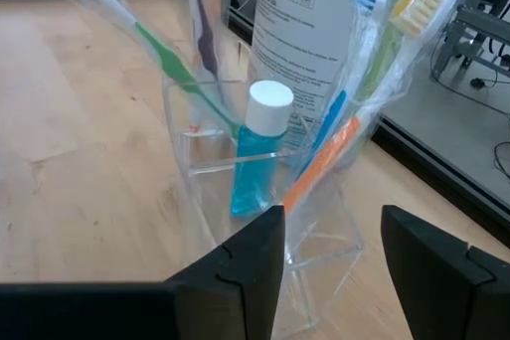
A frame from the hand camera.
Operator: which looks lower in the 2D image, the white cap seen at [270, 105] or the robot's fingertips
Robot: The robot's fingertips
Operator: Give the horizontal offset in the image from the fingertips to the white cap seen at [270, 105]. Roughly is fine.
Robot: 26 mm to the left
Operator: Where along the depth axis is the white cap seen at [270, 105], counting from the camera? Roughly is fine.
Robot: Roughly 155 mm
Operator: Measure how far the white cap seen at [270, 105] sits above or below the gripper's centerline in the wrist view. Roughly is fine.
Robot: 27 mm up
